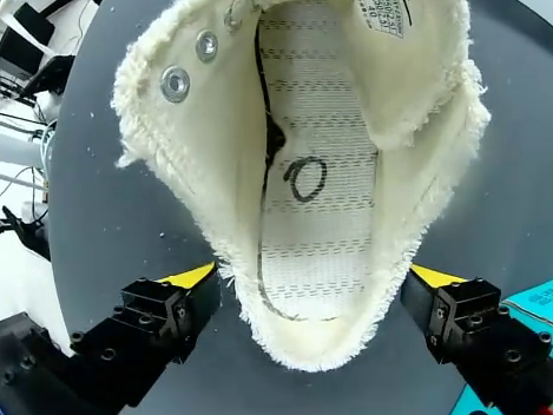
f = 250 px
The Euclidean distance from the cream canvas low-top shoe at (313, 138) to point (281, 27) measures 8 cm.
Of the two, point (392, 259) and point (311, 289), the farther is point (311, 289).
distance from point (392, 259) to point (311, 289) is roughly 6 cm
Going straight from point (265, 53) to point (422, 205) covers 13 cm.
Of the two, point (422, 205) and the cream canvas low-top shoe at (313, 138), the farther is the cream canvas low-top shoe at (313, 138).
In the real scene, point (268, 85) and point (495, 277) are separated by 22 cm, point to point.
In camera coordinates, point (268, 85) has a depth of 13 cm.
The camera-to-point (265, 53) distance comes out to 13 cm.
